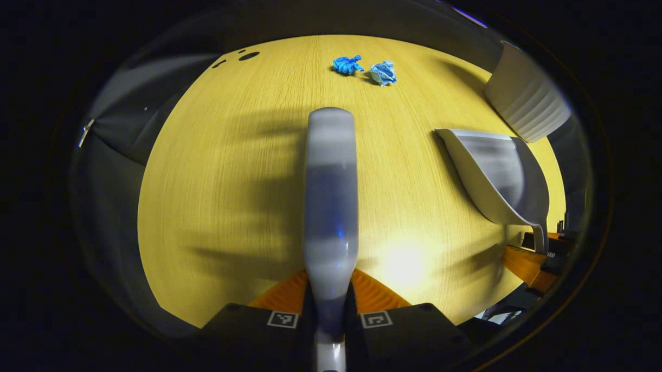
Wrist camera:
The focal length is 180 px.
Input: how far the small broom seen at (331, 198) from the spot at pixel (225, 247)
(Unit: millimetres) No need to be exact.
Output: That's roughly 129 millimetres.
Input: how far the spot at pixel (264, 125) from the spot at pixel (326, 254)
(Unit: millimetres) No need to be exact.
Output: That's roughly 179 millimetres.
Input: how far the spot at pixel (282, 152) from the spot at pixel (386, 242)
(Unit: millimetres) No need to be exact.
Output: That's roughly 145 millimetres.
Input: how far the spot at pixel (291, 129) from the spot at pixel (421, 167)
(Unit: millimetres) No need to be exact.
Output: That's roughly 153 millimetres.
